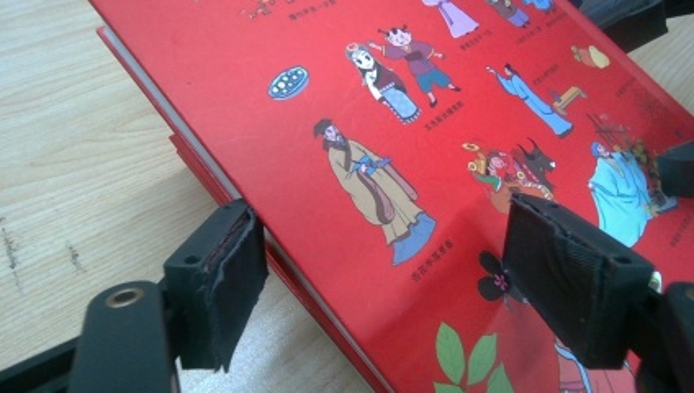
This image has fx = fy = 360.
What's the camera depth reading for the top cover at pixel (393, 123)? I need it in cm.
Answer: About 9.9 cm.
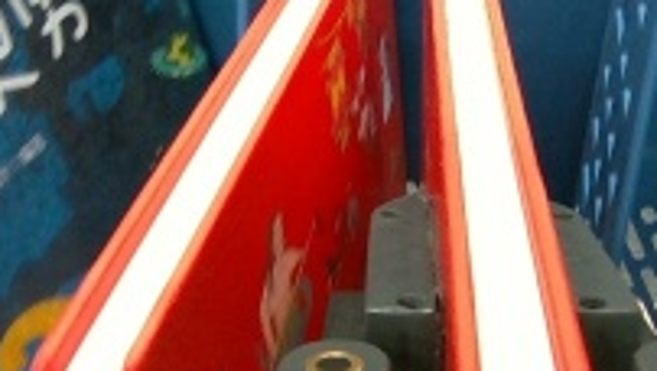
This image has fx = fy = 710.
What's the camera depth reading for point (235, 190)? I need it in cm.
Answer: About 8.5 cm.
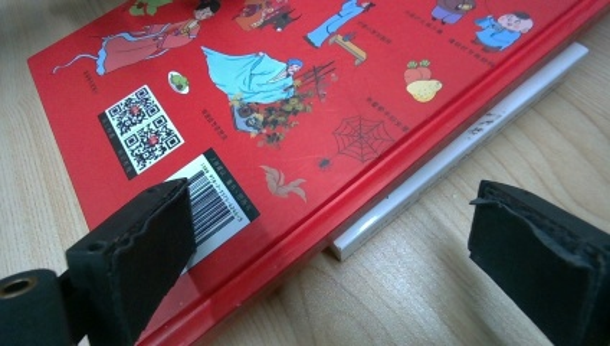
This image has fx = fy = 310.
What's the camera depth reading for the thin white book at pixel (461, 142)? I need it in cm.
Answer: About 11.5 cm.
